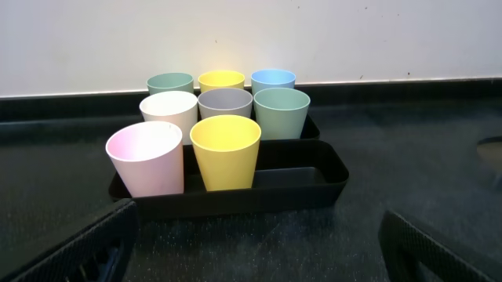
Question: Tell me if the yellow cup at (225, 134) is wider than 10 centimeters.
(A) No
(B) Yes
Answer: (A) No

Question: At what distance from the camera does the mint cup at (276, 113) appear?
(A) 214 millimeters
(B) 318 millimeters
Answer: (B) 318 millimeters

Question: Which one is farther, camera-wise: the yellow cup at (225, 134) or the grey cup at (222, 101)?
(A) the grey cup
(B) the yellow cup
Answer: (A) the grey cup

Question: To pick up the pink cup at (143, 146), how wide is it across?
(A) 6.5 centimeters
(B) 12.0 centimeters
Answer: (A) 6.5 centimeters

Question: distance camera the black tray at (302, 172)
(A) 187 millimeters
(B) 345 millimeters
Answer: (B) 345 millimeters

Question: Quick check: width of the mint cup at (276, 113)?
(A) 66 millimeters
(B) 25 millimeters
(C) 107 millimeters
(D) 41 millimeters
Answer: (A) 66 millimeters

